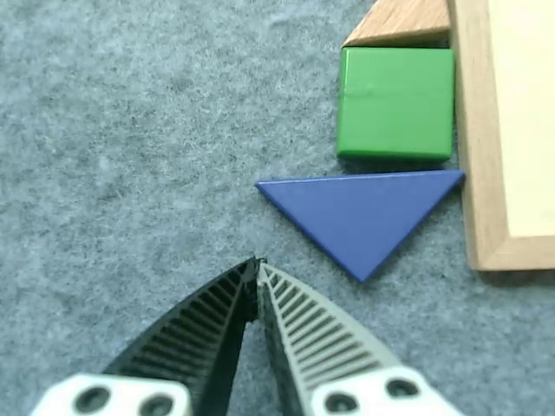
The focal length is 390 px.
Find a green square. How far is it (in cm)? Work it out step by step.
Pixel: (395, 94)
Edges: (340, 101), (453, 105)
Size in pixels = sqrt((453 - 340)^2 + (105 - 101)^2) = 113 px
True size: about 3.3 cm
Depth = focal length * true size / size in pixels = 390 * 3.3 / 113 = 11.4 cm
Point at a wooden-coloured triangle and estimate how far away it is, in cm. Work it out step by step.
Pixel: (394, 22)
Edges: (359, 23), (449, 22)
Size in pixels = sqrt((449 - 359)^2 + (23 - 22)^2) = 90 px
True size: about 2.7 cm
Depth = focal length * true size / size in pixels = 390 * 2.7 / 90 = 11.7 cm
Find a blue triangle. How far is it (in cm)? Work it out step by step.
Pixel: (359, 216)
Edges: (360, 175), (366, 279)
Size in pixels = sqrt((366 - 360)^2 + (279 - 175)^2) = 104 px
True size: about 3.1 cm
Depth = focal length * true size / size in pixels = 390 * 3.1 / 104 = 11.6 cm
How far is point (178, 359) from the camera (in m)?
0.084
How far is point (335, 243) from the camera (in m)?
0.117
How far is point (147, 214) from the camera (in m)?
0.131
